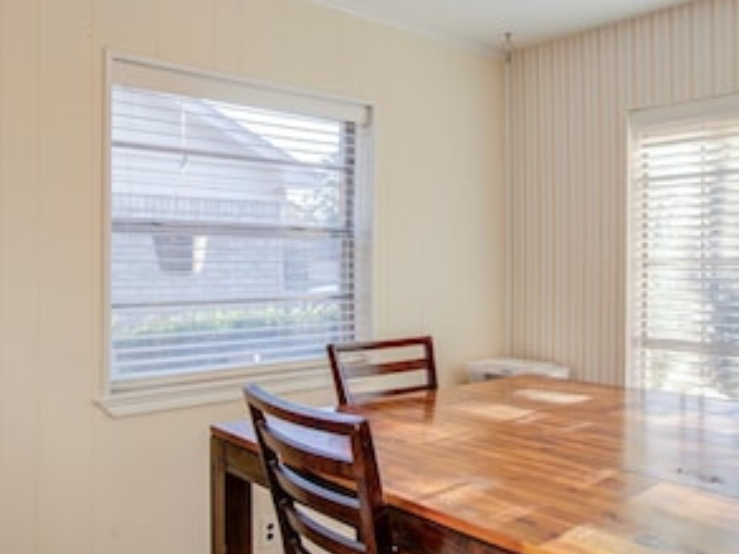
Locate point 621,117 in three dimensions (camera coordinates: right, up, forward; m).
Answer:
(1.18, 0.74, 3.20)

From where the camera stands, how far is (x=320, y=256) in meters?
3.11

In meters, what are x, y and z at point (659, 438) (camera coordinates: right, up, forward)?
(0.73, -0.41, 1.73)

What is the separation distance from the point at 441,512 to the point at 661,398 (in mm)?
1195

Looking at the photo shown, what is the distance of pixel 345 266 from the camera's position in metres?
3.20

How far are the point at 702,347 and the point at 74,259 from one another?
2.48m

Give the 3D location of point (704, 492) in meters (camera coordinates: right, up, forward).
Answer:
(0.66, -0.42, 1.34)

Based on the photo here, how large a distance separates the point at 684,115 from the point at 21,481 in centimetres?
284

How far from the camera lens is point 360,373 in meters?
2.45

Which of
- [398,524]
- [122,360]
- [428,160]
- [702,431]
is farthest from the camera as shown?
[428,160]

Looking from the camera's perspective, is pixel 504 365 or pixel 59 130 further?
pixel 504 365

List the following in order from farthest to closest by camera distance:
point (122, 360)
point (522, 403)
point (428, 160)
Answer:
point (428, 160) → point (122, 360) → point (522, 403)

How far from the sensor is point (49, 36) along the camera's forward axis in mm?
2326

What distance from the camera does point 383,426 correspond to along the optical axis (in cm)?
196

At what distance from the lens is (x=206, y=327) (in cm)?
277

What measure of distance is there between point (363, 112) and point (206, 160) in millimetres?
775

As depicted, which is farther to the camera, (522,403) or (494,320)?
(494,320)

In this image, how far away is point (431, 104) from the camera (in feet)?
11.2

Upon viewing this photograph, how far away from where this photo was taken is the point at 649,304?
318 cm

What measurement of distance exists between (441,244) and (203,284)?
1213 mm

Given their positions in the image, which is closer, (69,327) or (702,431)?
(702,431)

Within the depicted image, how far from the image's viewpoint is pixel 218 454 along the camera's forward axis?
1.91 meters

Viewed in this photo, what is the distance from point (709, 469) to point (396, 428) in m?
0.80
